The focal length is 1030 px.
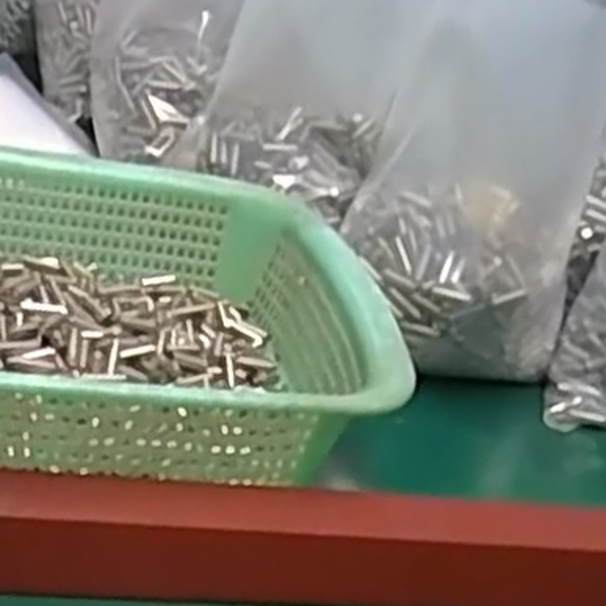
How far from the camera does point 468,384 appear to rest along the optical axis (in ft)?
1.90

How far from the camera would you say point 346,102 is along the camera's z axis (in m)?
0.61

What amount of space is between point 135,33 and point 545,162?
29.8cm

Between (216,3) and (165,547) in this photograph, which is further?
(216,3)

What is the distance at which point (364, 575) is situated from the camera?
0.40 meters

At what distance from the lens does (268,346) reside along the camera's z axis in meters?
0.54

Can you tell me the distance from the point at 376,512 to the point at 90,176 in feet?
0.81

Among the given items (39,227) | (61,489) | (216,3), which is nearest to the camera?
(61,489)

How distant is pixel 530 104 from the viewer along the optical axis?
54.5cm

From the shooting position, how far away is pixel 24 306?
0.46 meters

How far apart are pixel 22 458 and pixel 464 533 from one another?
17.3 centimetres

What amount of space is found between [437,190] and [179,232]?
146 mm

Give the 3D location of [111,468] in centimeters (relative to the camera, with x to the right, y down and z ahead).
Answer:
(-7.4, 6.4, 38.9)

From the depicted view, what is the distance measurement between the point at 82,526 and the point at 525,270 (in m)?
0.29

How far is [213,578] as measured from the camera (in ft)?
1.26

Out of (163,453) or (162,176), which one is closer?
(163,453)

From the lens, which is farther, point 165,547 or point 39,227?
point 39,227

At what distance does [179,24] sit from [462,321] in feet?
1.01

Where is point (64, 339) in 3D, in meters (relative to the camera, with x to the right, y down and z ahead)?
(-0.106, 0.016, 0.448)

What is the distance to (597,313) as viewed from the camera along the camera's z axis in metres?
0.57

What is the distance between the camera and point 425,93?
1.771 feet

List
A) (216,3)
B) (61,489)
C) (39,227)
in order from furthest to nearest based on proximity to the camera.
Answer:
(216,3) → (39,227) → (61,489)

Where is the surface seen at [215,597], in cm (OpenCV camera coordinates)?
(-3.4, 11.2, 39.0)
